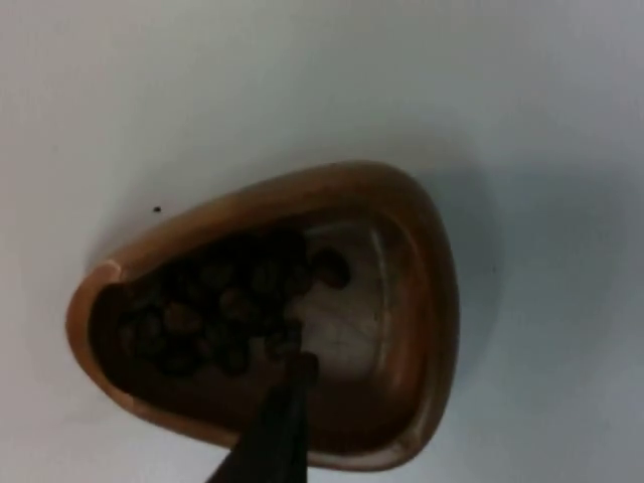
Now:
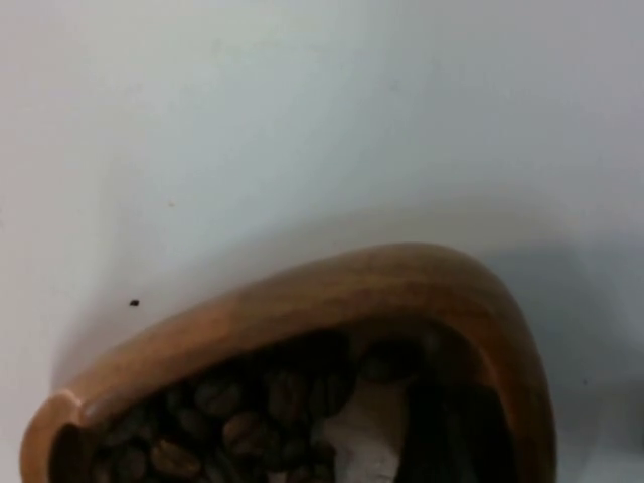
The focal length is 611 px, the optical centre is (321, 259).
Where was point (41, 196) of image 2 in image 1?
[86, 124]
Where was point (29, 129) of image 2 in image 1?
[77, 71]
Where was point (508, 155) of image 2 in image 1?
[440, 96]
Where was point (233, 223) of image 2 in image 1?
[234, 146]
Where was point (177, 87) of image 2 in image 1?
[192, 40]
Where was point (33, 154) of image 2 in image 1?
[80, 91]
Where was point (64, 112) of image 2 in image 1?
[105, 58]
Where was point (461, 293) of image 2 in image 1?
[400, 189]
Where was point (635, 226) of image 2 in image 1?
[532, 150]
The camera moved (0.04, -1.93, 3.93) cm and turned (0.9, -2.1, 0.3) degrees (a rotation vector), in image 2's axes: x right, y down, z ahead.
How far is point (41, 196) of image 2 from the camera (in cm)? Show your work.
Same point in image 1: (86, 124)
Lens distortion: small
With the camera's turn undone = (86, 124) rotated by (-0.9, 2.1, -0.3) degrees = (111, 137)
Parallax in x = 111 - 41 = 70 px
Pixels from centre = 111 - 321 = -210 px
Depth = (focal length * move right - pixels from centre * move ahead) / parallax = (611 * 0.04 - (-210) * 3.93) / 70 = (24.44 - (-825.3)) / 70 = 849.74 / 70 = 12.1 cm
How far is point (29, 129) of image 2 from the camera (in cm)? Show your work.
Same point in image 1: (77, 71)
Lens distortion: small
With the camera's turn undone = (77, 71) rotated by (-0.9, 2.1, -0.3) degrees = (103, 85)
Parallax in x = 103 - 29 = 74 px
Pixels from centre = 103 - 321 = -218 px
Depth = (focal length * move right - pixels from centre * move ahead) / parallax = (611 * 0.04 - (-218) * 3.93) / 74 = (24.44 - (-856.74)) / 74 = 881.18 / 74 = 11.9 cm
